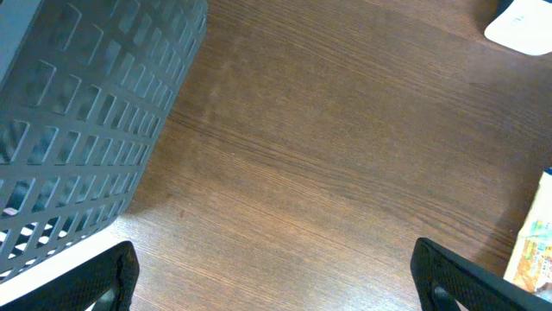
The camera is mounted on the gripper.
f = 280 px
Query: Please report the distance between the lens and the surface at (323, 71). Give it in centimetres. Answer in JSON.
Result: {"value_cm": 39.9}
Query: Please report the distance between the lens and the surface at (241, 297). Give it in centimetres. Answer in JSON.
Result: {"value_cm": 37.7}
Query: Please report the distance between the lens and the surface at (235, 188). Give it in centimetres. Answer in JSON.
Result: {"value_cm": 38.7}
Query: Please report the distance between the lens and the surface at (520, 206). Give it in centimetres. Answer in JSON.
Result: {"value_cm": 38.0}
Query: Please report the distance between the lens and the surface at (353, 280). Give it in centimetres. Answer in JSON.
Result: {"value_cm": 37.6}
Query: Please report the distance between the lens and the surface at (498, 250). Give it in centimetres. Answer in JSON.
Result: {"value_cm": 37.6}
Query: Let me know the depth of the surface at (19, 15). Give it in centimetres. Answer in JSON.
Result: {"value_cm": 13.2}
Query: What is the true 3D distance from the surface at (323, 71) to the surface at (353, 280) (centimetres)? Answer in JSON.
Result: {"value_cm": 29.1}
